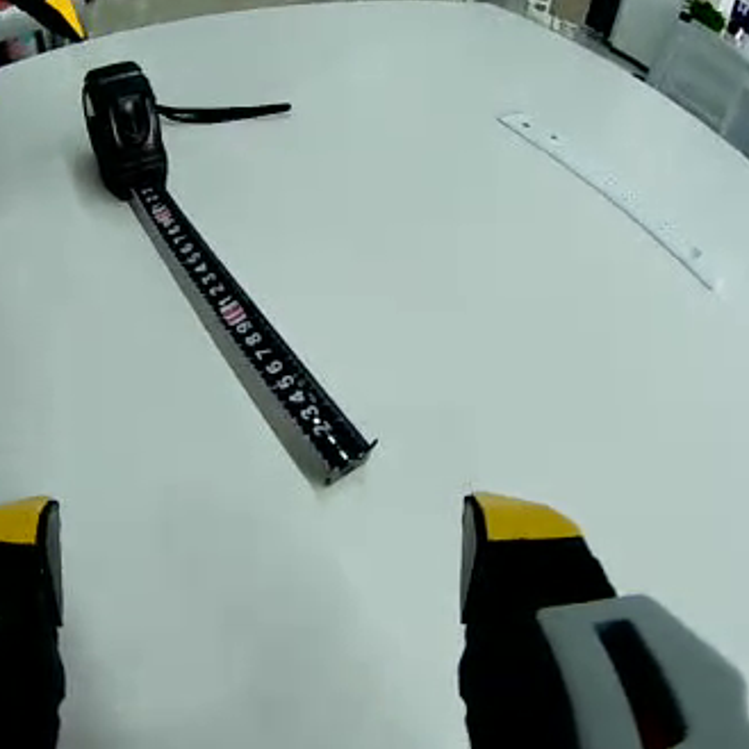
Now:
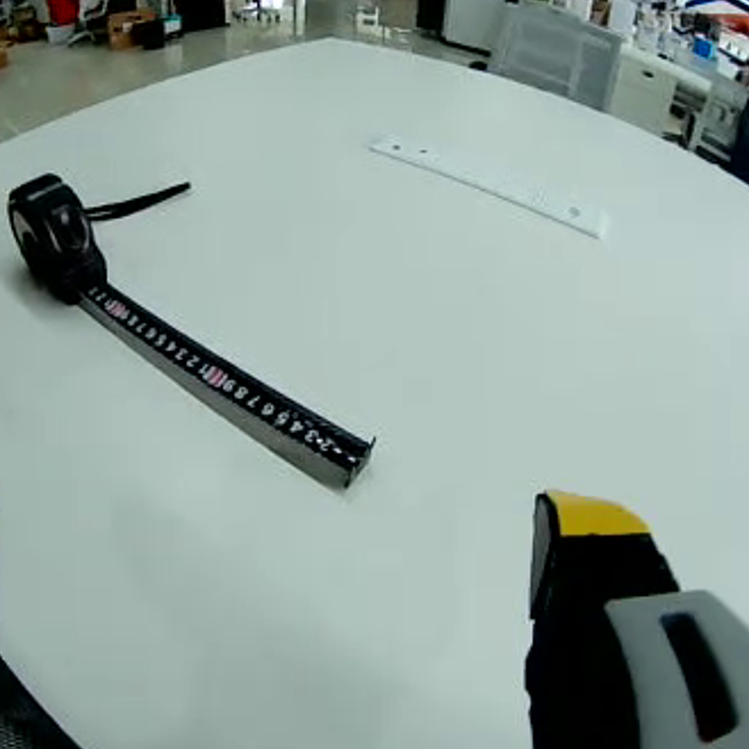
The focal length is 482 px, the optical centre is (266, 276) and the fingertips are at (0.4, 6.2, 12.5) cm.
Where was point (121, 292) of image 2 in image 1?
[173, 198]
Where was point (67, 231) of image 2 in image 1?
[129, 121]
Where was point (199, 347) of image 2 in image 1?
[227, 276]
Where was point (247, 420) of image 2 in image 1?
[247, 372]
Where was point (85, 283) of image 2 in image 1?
[140, 181]
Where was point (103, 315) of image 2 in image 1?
[147, 218]
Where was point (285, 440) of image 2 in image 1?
[279, 409]
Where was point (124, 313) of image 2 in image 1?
[168, 220]
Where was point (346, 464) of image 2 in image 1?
[333, 460]
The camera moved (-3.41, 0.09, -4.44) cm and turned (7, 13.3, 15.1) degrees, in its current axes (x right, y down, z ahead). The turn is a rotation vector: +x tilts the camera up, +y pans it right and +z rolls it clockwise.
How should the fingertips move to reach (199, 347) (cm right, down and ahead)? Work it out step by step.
Match in image 1: (227, 276)
Lens distortion: small
Corrected for the turn = (227, 276) rotated by (-7, -13.3, -15.1) degrees = (120, 362)
Shift in x = 120 - 199 = -79 px
Pixels from centre = 120 - 266 = -146 px
Depth = (focal length * move right - pixels from centre * move ahead) / shift = (482 * (-3.41) - (-146) * (-4.44)) / (-79) = (-1643.62 - 648.24) / (-79) = -2291.86 / (-79) = 29.0 cm
Right of the camera = (x - centre x) * depth / focal length = (199 - 266) * 29.0 / 482 = -4.0 cm
Down from the camera = (y - centre y) * depth / focal length = (347 - 276) * 29.0 / 482 = 4.3 cm
From the fingertips = (right, down, depth) - fingertips = (-4.0, 4.3, 29.0) - (0.4, 6.2, 12.5) = (-4.4, -1.9, 16.5) cm
Is that point where the fingertips would close? no
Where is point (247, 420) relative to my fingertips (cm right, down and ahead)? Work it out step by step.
Match in image 1: (247, 372)
Lens distortion: small
Corrected for the turn = (247, 372) rotated by (-7, -13.3, -15.1) degrees = (166, 456)
Shift in x = 166 - 247 = -81 px
Pixels from centre = 166 - 266 = -100 px
Depth = (focal length * move right - pixels from centre * move ahead) / shift = (482 * (-3.41) - (-100) * (-4.44)) / (-81) = (-1643.62 - 444) / (-81) = -2087.62 / (-81) = 25.8 cm
Right of the camera ≈ -1.0 cm
Down from the camera ≈ 7.9 cm
From the fingertips = (right, down, depth) - fingertips = (-1.0, 7.9, 25.8) - (0.4, 6.2, 12.5) = (-1.4, 1.7, 13.3) cm
Is that point where the fingertips would close? no
